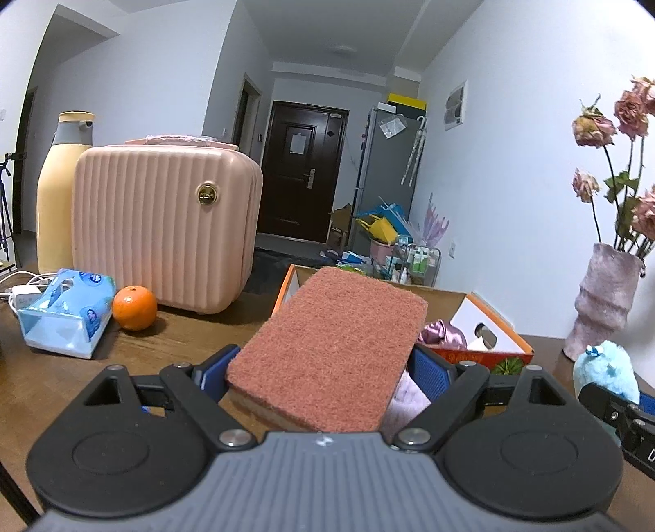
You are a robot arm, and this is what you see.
Q: Find the depth of the point at 112,197. A rough figure will do. Spell it out.
A: thirty-five centimetres
Q: Please verify whether the lens is less than 300 centimetres from the point at 317,130. True or false?
A: false
Q: how far away is the point at 395,123 from the camera in this shot
A rough figure will do. Spell it out.
A: two hundred sixty-six centimetres
Q: Range to the point at 525,313? A rough figure will do. Spell it out.
A: ninety-eight centimetres
Q: What is the direct line distance between the point at 525,313 and the point at 112,197? A rough figure will do. Spell it out.
A: one hundred twenty-six centimetres
Q: Check: the point at 320,38 nearer than 650 centimetres to camera? True or false?
A: true
Q: how far away is the point at 161,159 from the camera in this shot
A rough figure will do. Spell it out.
A: thirty-four centimetres
